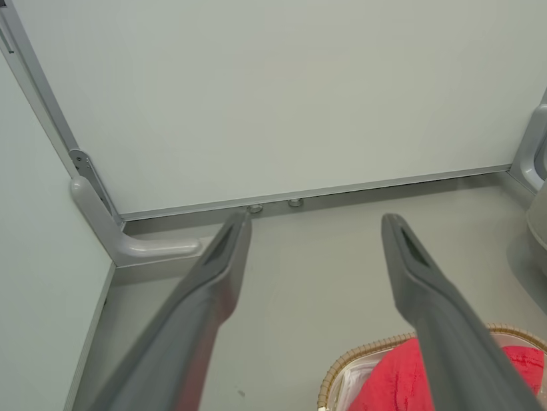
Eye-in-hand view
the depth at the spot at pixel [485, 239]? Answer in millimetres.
679 mm
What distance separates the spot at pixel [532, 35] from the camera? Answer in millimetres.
564 mm
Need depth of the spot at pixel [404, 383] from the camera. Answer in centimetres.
31.4 cm
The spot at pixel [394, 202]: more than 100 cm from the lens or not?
No
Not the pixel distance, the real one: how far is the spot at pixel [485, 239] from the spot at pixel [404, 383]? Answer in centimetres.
51.1 cm
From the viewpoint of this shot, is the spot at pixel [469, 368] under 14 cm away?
Yes
